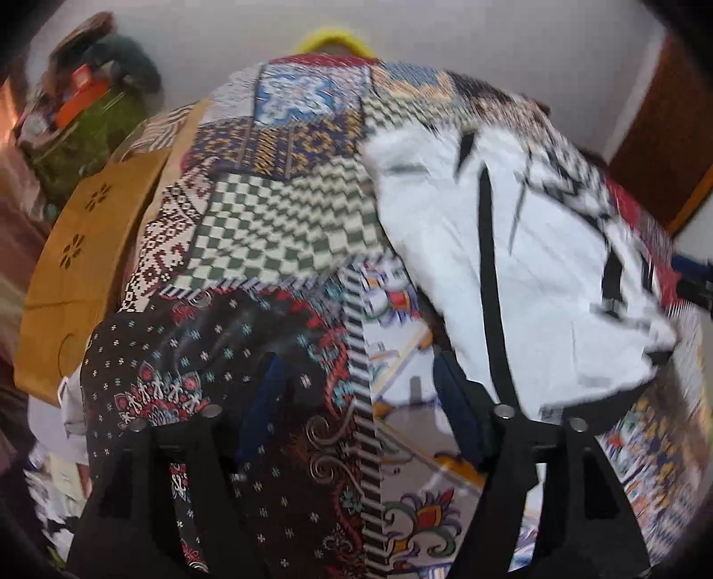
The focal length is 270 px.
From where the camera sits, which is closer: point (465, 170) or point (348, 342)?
point (348, 342)

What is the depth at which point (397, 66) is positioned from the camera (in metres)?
0.438

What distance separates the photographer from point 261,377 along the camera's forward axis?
93mm

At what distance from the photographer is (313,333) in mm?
172

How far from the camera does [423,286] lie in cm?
17.3

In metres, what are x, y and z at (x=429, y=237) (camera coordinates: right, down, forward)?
(0.050, -0.035, 0.183)

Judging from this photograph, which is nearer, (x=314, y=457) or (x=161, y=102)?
(x=314, y=457)

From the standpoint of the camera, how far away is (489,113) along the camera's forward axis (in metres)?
0.408

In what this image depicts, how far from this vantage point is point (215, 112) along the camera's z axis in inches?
14.45

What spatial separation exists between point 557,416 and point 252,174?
0.397m

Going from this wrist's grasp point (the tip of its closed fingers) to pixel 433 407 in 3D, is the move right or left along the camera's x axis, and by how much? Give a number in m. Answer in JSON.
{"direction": "right", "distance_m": 0.044}

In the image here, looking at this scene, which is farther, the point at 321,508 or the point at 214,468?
the point at 321,508

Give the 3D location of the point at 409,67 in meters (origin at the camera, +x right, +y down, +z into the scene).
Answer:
(0.114, -0.476, 0.439)

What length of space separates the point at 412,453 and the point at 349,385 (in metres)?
0.054

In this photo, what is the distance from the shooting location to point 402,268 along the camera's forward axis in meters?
0.187

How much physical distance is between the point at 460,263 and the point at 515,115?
1.626ft

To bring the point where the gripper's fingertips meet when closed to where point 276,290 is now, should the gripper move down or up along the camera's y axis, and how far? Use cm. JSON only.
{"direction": "up", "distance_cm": 3.4}

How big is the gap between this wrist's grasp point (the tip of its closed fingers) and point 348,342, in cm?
3.5

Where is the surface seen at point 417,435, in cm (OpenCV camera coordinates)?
(3.4, 8.1, 13.3)

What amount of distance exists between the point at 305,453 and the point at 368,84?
0.567m

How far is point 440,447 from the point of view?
0.414 ft

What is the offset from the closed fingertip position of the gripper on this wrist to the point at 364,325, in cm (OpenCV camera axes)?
(0.5, -1.2, 3.9)

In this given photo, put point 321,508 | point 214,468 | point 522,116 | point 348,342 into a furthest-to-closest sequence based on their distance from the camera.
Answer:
point 522,116 > point 348,342 > point 321,508 > point 214,468

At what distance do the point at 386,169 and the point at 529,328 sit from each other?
0.556ft

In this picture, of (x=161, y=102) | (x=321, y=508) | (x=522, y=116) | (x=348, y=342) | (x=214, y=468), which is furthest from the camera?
(x=161, y=102)

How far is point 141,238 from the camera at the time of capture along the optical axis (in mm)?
245

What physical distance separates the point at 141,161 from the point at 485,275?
2.108 feet
